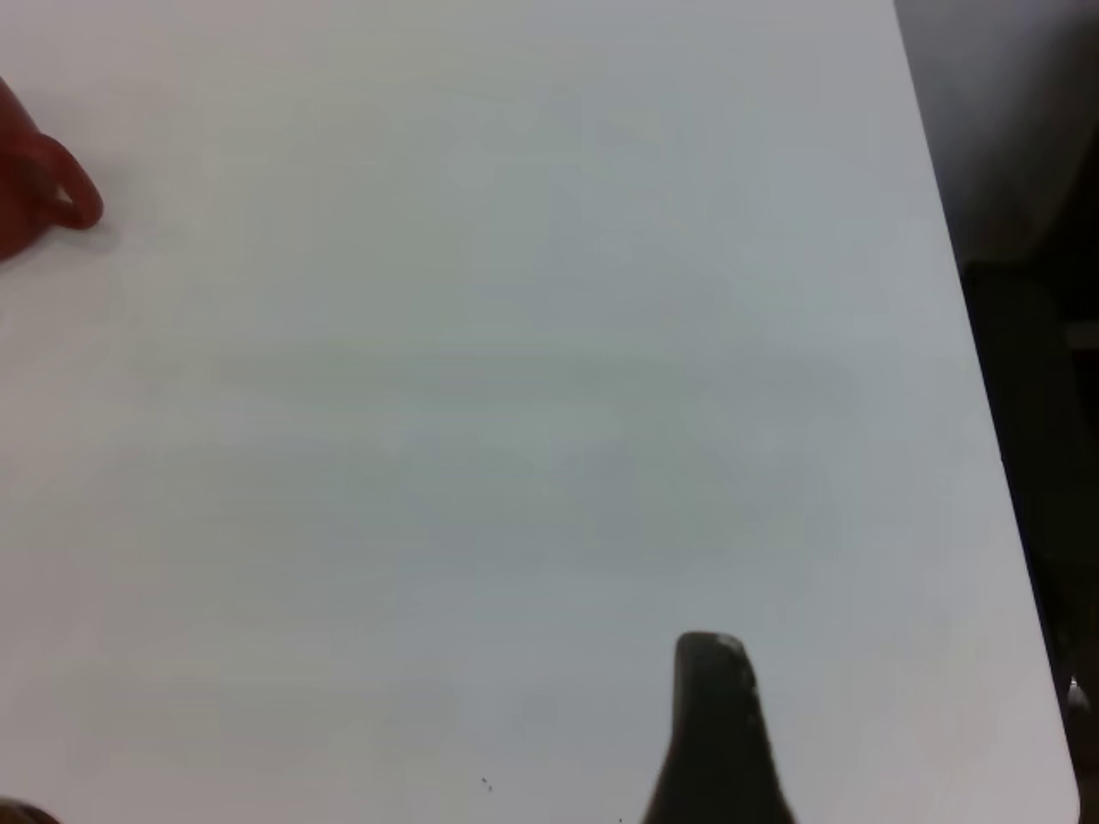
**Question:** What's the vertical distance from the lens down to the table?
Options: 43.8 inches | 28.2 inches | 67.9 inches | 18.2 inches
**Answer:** 18.2 inches

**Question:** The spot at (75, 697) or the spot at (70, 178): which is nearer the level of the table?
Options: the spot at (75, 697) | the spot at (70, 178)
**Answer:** the spot at (75, 697)

